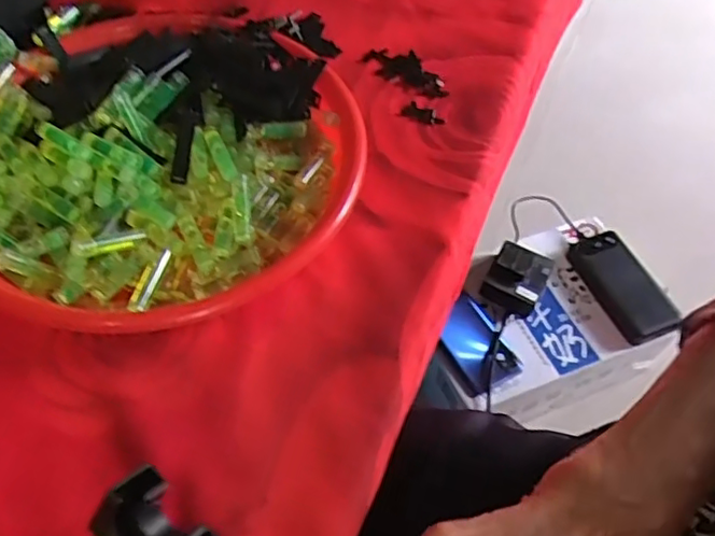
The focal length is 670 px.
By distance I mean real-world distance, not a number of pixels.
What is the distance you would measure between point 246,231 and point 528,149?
1.311m

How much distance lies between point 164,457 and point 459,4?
1.331ft

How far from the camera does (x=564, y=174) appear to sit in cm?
169.3

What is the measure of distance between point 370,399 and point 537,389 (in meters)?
0.511

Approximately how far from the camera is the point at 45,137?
39.8cm

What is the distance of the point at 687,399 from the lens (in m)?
0.306

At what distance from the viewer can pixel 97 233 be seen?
1.254ft

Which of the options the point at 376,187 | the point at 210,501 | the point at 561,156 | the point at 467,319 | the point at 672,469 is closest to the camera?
the point at 672,469

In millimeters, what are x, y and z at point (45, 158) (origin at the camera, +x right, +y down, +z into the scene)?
(-183, -64, 394)

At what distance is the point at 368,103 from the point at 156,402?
0.257m

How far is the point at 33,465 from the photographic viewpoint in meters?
0.326

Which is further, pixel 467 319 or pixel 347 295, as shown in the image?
pixel 467 319

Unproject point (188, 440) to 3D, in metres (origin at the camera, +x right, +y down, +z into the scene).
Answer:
(-0.083, 0.085, 0.331)

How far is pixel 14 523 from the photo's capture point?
0.311 metres

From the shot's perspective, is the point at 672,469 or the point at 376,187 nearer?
the point at 672,469

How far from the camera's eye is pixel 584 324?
0.853 metres

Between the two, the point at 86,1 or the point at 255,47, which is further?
the point at 86,1

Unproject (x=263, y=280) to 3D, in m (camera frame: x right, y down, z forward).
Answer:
(-0.052, 0.007, 0.370)

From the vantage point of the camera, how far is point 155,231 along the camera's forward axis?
1.259 ft

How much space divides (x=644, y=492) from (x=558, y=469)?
0.114 ft

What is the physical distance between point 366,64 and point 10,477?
0.353 metres

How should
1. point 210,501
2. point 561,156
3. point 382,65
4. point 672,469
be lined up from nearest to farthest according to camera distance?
point 672,469 < point 210,501 < point 382,65 < point 561,156

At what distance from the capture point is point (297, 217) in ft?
1.307
